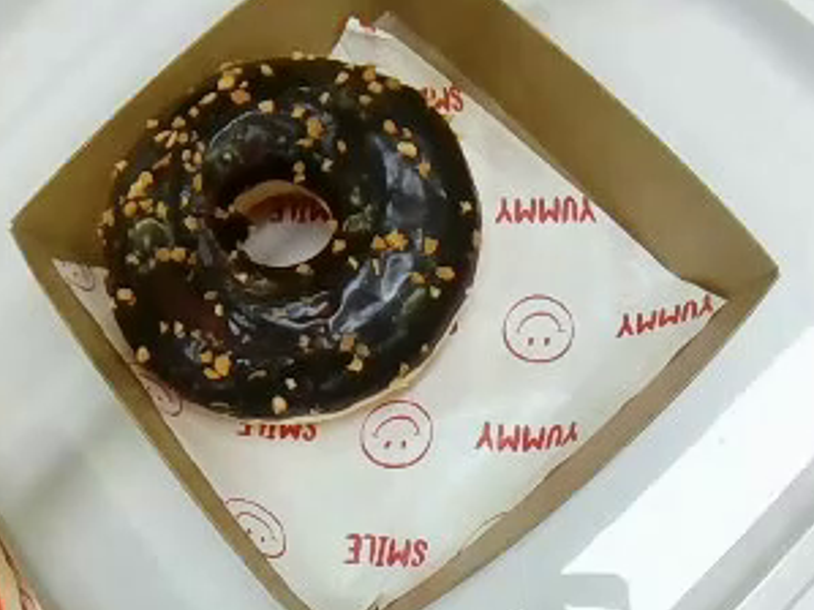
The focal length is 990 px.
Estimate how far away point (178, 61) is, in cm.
23.8
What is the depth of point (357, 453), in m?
0.23
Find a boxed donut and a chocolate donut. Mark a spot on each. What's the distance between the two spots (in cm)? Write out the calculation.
Boxed donut: pixel (611, 273), depth ≈ 22.8 cm
Chocolate donut: pixel (317, 336), depth ≈ 21.9 cm
Difference in the image plane ≈ 7.4 cm
Depth difference = 22.8 - 21.9 = 0.9 cm
Distance = √(difference in the image plane² + depth difference²) = √(7.4² + 0.9²) = 7.5 cm
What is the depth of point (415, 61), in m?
0.24
